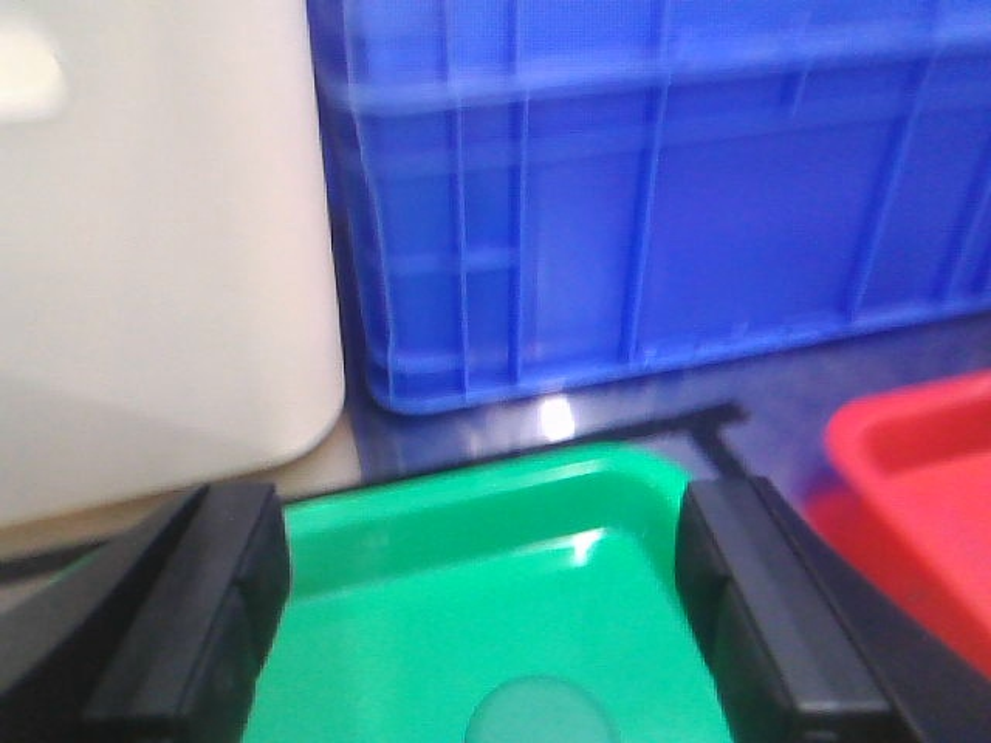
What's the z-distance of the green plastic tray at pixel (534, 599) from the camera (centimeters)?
30.1
